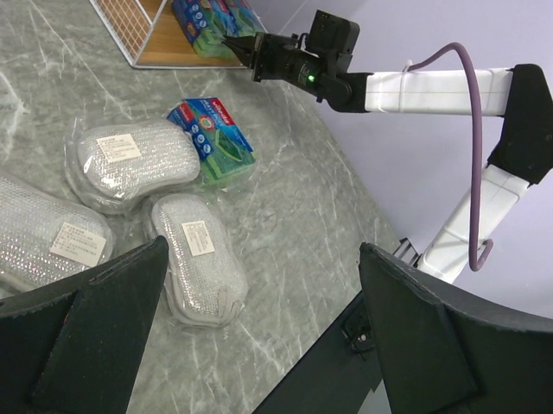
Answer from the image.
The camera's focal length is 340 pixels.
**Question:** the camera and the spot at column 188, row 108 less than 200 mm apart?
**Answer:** no

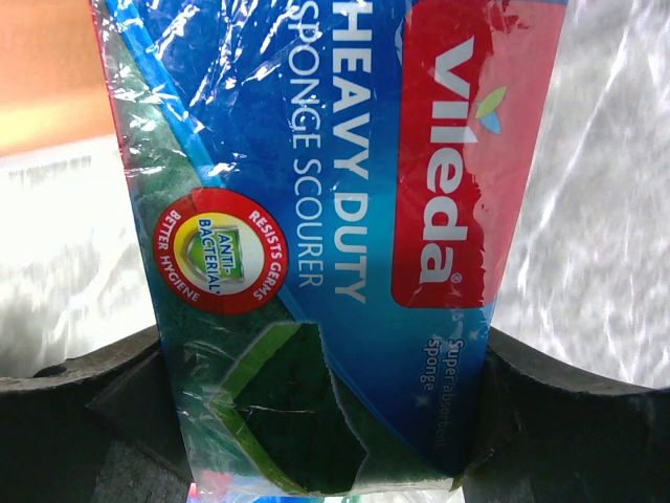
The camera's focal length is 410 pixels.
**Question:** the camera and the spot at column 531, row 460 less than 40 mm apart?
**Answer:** no

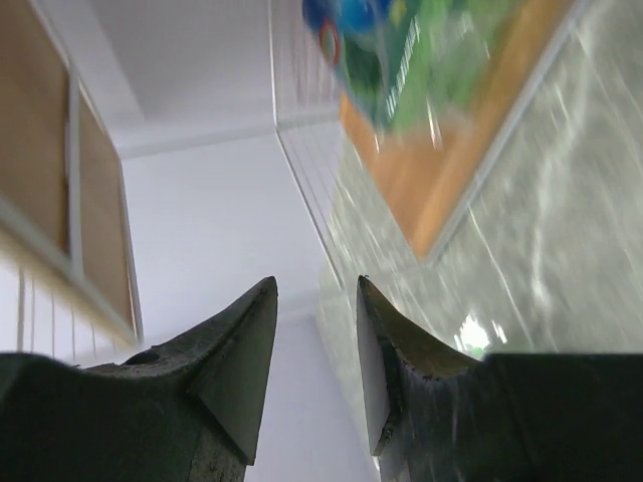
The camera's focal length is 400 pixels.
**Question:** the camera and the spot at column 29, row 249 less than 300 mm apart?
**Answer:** yes

